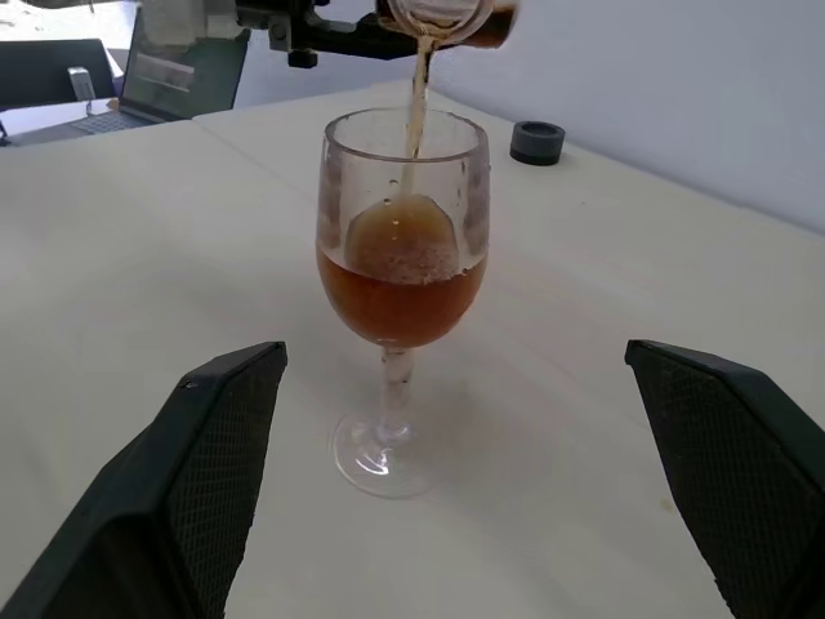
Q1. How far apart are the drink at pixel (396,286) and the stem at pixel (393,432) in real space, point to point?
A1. 13.2 centimetres

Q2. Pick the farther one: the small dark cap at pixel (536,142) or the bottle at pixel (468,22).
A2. The small dark cap

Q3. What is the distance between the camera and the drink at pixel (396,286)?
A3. 18.8 centimetres

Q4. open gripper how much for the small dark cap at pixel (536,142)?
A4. 6.3 centimetres

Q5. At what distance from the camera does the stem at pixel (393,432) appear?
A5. 29.3 centimetres

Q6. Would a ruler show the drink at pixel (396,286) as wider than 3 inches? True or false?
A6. False

